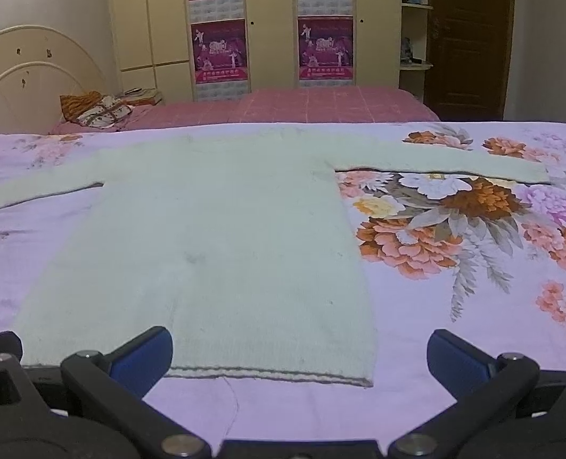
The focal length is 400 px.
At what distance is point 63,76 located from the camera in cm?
183.9

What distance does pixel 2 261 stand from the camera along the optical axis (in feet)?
1.461

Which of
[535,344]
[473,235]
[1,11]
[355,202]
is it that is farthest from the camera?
[1,11]

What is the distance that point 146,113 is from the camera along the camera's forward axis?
7.177 ft

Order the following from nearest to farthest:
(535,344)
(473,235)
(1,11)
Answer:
1. (535,344)
2. (473,235)
3. (1,11)

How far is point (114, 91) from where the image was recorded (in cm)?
252.9

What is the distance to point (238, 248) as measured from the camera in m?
0.455

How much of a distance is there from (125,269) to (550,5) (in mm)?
3400

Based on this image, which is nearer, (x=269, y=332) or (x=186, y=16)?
(x=269, y=332)

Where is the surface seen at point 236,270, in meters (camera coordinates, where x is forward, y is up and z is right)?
(0.418, -0.043, -0.049)

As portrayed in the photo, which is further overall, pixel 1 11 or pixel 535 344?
pixel 1 11

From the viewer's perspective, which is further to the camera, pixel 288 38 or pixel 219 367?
pixel 288 38

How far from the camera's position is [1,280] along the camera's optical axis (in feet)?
1.350

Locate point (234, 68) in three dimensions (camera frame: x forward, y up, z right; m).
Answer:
(2.646, 1.131, -0.354)

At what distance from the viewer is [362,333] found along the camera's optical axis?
1.094 feet

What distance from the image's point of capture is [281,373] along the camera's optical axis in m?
0.302

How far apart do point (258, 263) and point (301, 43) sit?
2.512 metres

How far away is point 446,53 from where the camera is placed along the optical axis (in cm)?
293.5

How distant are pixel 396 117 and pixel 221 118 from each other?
0.848 m

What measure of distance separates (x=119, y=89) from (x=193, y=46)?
617 mm

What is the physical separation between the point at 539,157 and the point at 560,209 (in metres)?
0.209

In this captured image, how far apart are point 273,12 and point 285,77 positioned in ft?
1.594

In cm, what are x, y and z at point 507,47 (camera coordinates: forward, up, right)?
(286.8, 164.2, 195.8)
